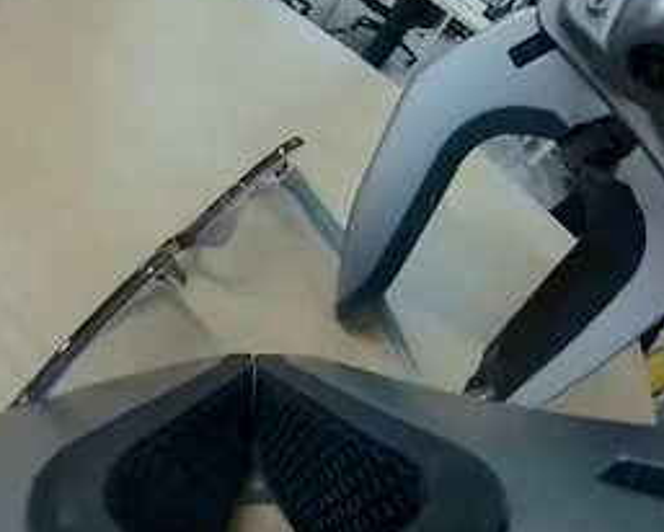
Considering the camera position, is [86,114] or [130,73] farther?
[130,73]

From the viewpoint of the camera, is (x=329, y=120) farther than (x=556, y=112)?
Yes

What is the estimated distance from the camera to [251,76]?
20.5 centimetres

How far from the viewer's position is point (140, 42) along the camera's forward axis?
16.2 centimetres

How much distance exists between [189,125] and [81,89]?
5.0 centimetres

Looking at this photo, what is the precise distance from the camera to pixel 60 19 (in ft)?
0.449

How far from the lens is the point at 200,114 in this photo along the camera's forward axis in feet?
0.532

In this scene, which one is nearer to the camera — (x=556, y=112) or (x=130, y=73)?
(x=556, y=112)

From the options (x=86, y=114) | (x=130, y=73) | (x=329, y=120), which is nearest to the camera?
(x=86, y=114)

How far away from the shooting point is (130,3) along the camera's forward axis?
175mm

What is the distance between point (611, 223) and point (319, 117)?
161 millimetres

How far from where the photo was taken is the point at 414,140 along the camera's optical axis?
0.120 meters

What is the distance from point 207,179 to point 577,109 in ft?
0.425

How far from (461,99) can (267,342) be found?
3.88 inches

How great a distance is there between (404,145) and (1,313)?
127 millimetres

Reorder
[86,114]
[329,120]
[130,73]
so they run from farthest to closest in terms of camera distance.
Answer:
[329,120] > [130,73] > [86,114]

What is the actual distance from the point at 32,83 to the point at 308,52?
0.212 metres

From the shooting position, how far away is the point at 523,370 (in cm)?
13.1

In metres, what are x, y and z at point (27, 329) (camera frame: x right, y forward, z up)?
(-0.077, 0.084, -0.021)

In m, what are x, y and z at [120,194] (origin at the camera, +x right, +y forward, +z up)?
(-0.072, 0.119, 0.022)

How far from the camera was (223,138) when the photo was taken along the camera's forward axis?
0.534 feet

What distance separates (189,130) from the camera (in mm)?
153

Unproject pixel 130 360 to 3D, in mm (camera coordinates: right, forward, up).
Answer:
(-53, 99, -28)
